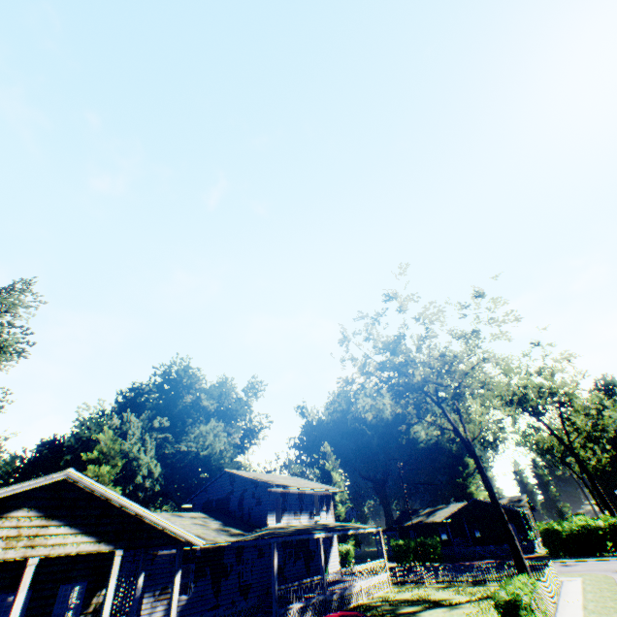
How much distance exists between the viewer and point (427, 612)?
1844 centimetres

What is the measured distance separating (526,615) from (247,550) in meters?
18.2

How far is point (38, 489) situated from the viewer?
9697 millimetres

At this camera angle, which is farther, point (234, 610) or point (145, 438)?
point (145, 438)

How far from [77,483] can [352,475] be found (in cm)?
7847

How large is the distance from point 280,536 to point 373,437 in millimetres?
56057

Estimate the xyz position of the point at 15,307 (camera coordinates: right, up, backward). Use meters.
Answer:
(-34.63, -0.14, -36.57)

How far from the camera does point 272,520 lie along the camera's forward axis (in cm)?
2572

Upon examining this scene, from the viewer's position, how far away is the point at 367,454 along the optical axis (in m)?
68.9

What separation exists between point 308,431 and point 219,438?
41.2 meters

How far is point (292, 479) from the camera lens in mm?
33090

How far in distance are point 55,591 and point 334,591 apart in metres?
17.0

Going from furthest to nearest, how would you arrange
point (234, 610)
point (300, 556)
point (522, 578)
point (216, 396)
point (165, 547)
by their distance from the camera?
point (216, 396) → point (300, 556) → point (234, 610) → point (522, 578) → point (165, 547)

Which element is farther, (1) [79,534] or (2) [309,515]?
(2) [309,515]

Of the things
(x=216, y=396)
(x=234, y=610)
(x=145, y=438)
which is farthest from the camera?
(x=216, y=396)

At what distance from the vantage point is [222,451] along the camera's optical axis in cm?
3848

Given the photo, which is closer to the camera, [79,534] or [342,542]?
[79,534]

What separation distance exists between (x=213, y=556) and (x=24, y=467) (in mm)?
36782

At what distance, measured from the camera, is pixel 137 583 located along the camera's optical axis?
12777 mm

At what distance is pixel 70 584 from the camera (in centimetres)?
1286

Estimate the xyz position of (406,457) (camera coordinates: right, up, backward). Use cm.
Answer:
(2297, -3527, -7201)

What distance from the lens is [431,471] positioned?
67.1 meters

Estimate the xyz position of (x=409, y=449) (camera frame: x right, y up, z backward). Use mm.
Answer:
(23255, -32909, -70845)
